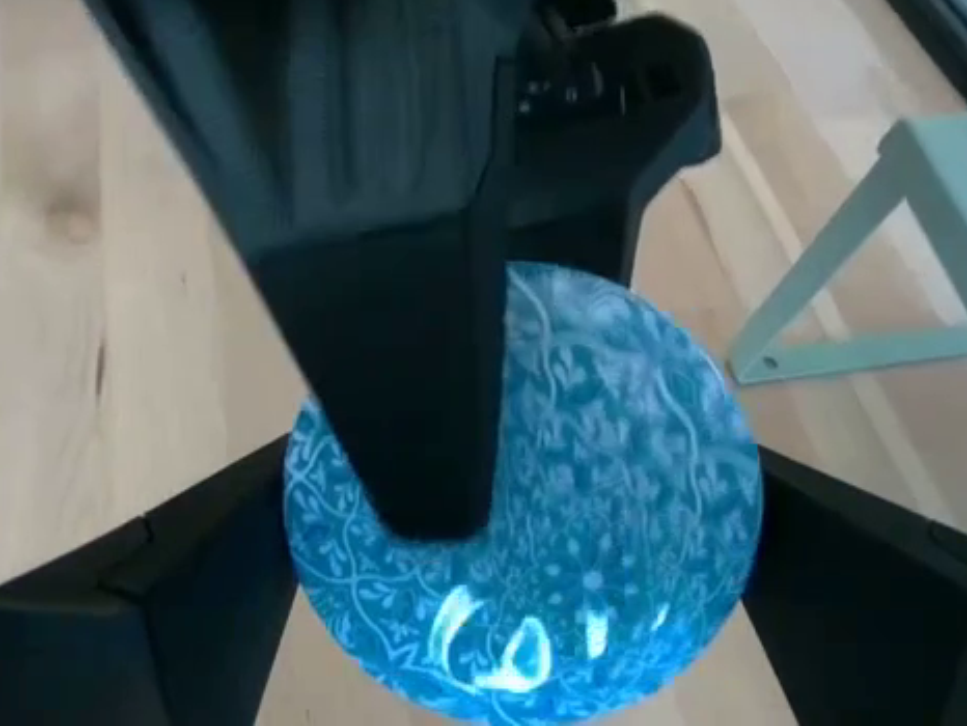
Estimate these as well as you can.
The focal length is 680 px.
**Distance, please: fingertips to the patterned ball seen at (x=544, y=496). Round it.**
1 inch

